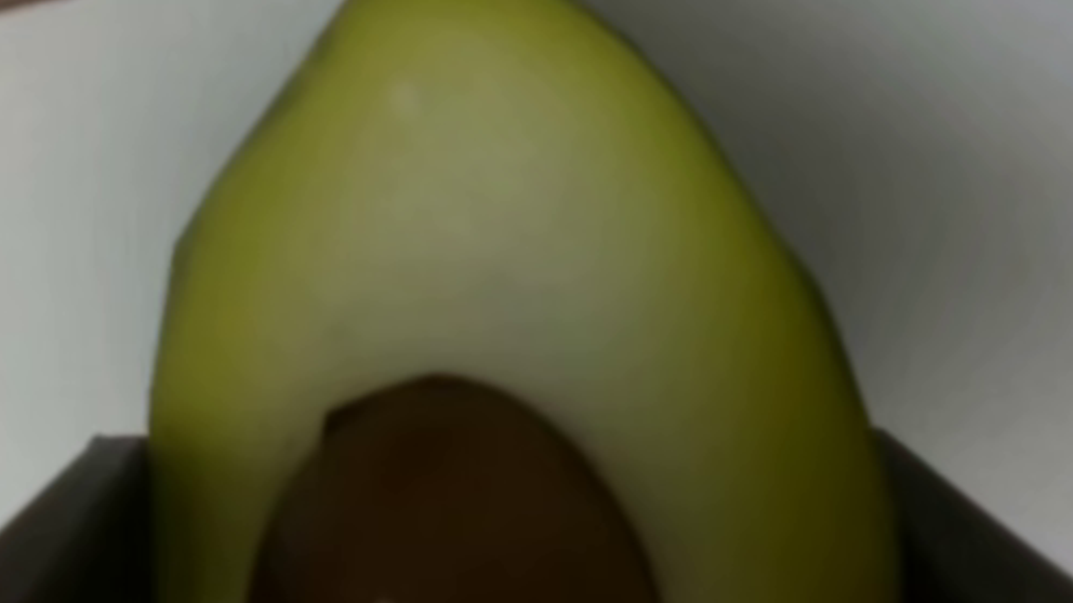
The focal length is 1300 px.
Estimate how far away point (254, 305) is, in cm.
10.0
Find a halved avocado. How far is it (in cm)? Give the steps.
Position in the image: (474, 197)
Opposite edges: (167, 317), (825, 317)
Size in the image = 825 - 167 = 658 px
True size: about 5.1 cm
Depth = focal length * true size / size in the image = 1300 * 5.1 / 658 = 10.1 cm
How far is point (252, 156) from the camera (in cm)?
10.4
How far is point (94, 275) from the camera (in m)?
0.145
